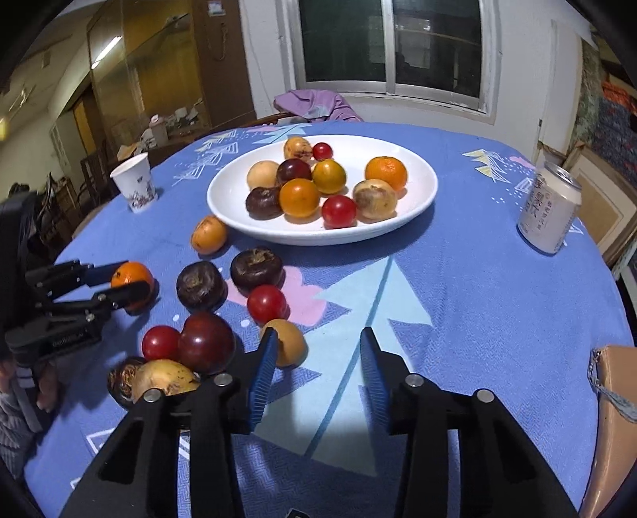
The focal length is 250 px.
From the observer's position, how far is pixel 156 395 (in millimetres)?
63

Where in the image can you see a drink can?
[550,209]

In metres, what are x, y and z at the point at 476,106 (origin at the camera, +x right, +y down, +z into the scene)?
(0.862, -0.912, 0.917)

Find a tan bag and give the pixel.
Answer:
(613, 418)

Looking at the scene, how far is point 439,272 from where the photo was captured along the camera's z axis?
0.19 m

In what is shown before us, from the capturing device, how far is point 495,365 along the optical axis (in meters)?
0.13

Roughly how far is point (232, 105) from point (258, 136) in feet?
2.97

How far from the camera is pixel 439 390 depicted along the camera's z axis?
0.07 metres

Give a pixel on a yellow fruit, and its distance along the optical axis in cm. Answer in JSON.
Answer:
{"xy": [289, 342], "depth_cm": 13.5}

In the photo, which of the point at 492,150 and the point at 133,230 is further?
the point at 492,150

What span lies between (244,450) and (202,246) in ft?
0.55

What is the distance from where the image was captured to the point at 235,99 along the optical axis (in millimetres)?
1056

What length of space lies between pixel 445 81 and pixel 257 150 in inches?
51.22

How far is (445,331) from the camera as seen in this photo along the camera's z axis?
0.492 feet

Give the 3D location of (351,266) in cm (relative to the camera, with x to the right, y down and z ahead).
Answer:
(2.5, -0.4, 19.8)

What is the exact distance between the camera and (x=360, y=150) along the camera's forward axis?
0.33 metres

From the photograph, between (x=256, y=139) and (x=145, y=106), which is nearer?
(x=256, y=139)

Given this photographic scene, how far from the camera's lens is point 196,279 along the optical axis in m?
0.17

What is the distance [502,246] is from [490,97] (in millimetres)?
1307

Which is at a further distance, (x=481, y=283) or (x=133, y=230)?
(x=133, y=230)
